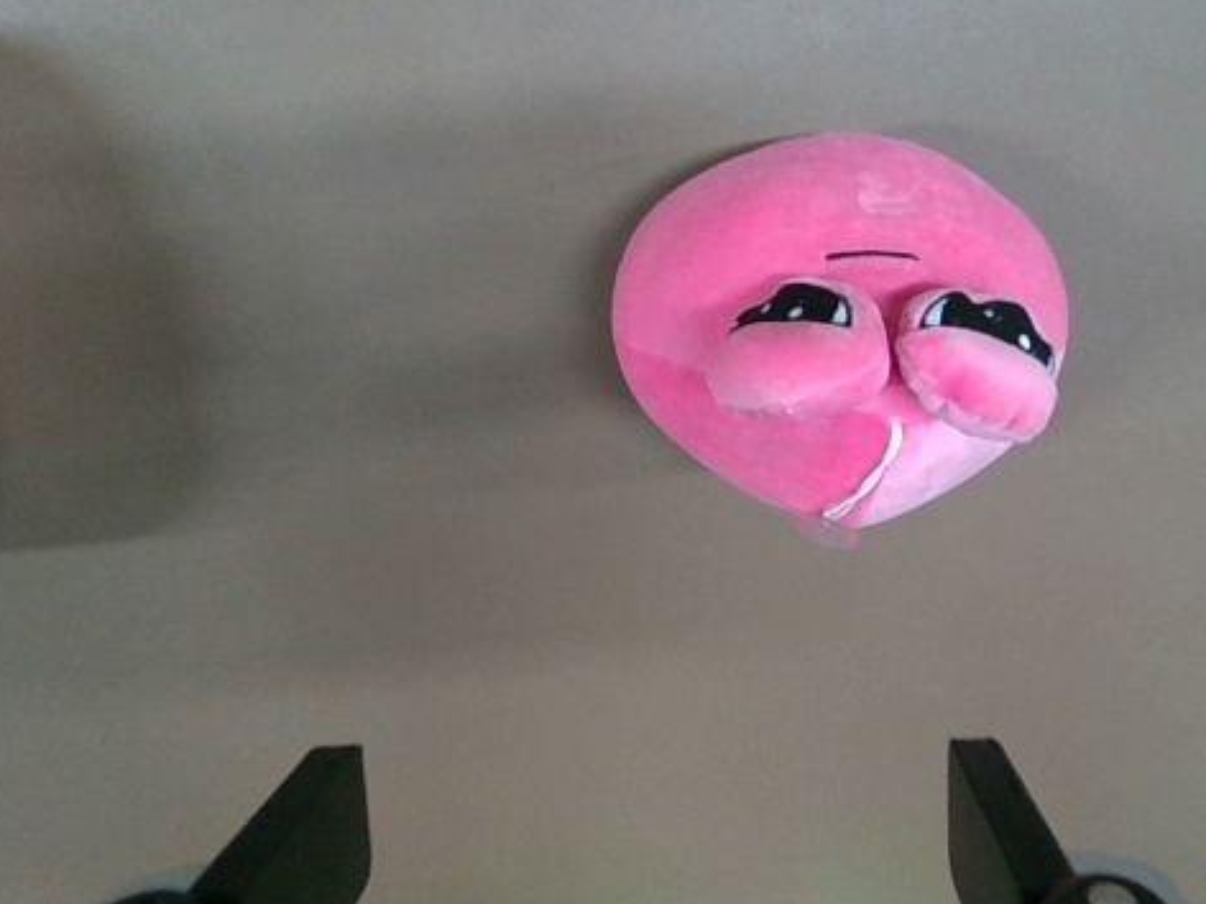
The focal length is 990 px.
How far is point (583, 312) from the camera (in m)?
0.481
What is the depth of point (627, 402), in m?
0.499
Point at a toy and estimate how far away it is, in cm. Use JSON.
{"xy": [839, 312], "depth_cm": 31.1}
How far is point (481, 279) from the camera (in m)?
0.474
